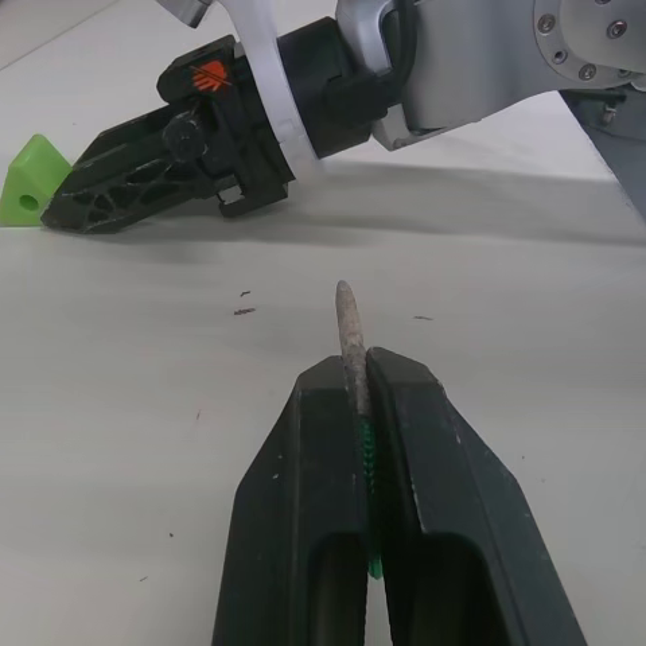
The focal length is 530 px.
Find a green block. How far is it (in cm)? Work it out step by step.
Position in the image: (38, 168)
Edges: (7, 226), (53, 145)
Size in the image = sqrt((53 - 7)^2 + (226 - 145)^2) = 93 px
Physical size: about 4.0 cm
Distance = focal length * physical size / size in the image = 530 * 4.0 / 93 = 22.8 cm
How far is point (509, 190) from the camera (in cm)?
25.1
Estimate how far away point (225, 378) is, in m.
0.16
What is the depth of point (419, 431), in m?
0.07
